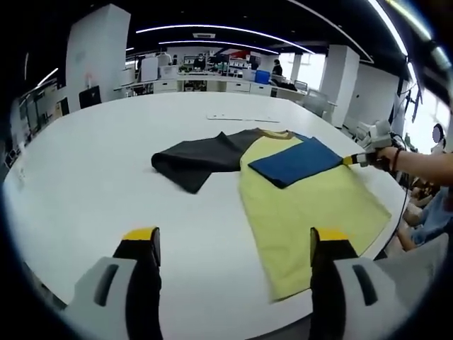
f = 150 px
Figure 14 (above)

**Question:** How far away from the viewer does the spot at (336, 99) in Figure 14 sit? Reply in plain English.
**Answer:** I'd say 127.5 inches.

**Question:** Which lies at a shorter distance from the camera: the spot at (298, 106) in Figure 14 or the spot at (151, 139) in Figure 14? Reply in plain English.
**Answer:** The spot at (151, 139) in Figure 14 sits closer.

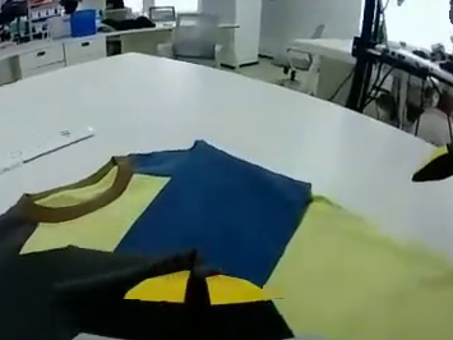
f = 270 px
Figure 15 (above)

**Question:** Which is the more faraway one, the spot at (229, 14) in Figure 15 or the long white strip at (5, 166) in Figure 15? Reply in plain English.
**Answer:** That would be the spot at (229, 14) in Figure 15.

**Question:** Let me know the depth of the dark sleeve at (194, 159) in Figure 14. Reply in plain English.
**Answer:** The camera is 11.1 inches from the dark sleeve at (194, 159) in Figure 14.

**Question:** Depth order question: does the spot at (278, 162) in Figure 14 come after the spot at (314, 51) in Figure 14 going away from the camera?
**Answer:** nope

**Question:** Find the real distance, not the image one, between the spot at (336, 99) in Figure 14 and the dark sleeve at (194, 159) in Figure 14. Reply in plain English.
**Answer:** About 184.2 inches.

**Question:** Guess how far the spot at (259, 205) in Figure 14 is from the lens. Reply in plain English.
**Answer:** 9.0 inches, roughly.

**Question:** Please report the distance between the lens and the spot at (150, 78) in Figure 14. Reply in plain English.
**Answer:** I'd estimate 69.0 inches.

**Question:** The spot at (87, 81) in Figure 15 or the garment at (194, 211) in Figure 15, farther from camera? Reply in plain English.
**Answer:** The spot at (87, 81) in Figure 15, I'd say.

